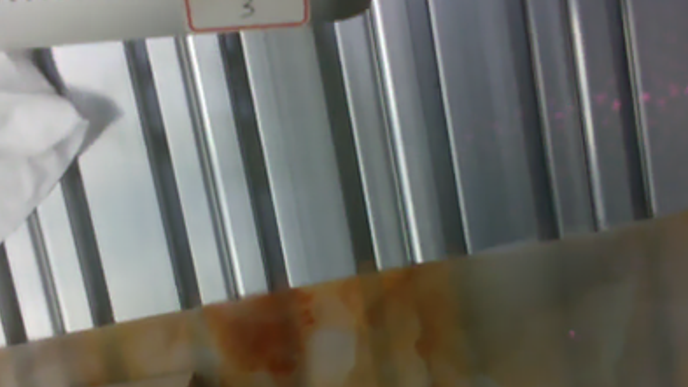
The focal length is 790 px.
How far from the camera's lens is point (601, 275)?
35.2cm

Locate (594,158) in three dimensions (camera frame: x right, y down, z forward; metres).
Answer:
(0.106, -0.015, 0.347)

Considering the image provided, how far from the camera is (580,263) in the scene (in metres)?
0.351

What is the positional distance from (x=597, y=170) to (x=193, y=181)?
174mm

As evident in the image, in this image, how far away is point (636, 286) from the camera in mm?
353

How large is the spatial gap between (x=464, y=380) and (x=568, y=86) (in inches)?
5.32

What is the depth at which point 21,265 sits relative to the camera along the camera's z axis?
341mm

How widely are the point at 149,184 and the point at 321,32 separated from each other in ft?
0.323

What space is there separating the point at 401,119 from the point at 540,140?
0.060 metres

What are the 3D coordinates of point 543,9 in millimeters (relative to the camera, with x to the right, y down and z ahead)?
(82, -76, 340)

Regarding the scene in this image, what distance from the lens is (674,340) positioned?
0.356 m

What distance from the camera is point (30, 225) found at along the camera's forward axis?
340mm

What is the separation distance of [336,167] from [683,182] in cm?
14.8

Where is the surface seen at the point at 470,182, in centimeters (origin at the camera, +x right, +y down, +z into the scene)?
(5.4, -0.4, 34.6)

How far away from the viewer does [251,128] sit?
0.341 m

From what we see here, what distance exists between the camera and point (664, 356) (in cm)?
35.7

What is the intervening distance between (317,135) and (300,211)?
0.034 m

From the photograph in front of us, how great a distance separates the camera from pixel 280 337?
34.9cm
